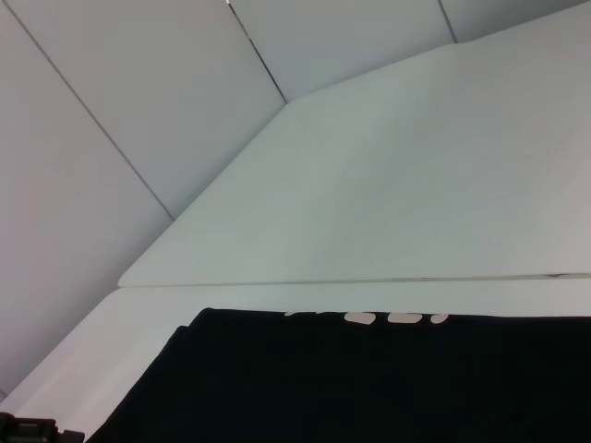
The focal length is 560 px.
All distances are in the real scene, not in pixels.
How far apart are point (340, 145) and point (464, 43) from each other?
300 mm

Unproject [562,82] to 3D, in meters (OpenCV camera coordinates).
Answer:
(0.313, -0.168, 0.675)

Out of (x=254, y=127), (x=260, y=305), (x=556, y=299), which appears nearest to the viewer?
(x=556, y=299)

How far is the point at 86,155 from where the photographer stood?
0.936m

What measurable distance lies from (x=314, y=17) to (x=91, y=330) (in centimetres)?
70.3

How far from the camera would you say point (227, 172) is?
109.1 centimetres

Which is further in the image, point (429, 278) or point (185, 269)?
point (185, 269)

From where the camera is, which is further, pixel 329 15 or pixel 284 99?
pixel 284 99

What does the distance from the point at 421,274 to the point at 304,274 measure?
153mm

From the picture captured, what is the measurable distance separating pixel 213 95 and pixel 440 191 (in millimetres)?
641

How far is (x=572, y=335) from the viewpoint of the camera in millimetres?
380

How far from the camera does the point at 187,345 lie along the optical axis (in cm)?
62.6

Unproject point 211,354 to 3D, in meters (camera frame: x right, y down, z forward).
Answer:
(-0.093, 0.138, 0.589)

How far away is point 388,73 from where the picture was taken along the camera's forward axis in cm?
106.0

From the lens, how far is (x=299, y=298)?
23.43 inches

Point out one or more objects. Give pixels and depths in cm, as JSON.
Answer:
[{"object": "shirt", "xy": [369, 389], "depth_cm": 43.6}]

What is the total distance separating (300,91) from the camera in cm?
123.0

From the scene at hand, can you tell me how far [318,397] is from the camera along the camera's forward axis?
18.04 inches
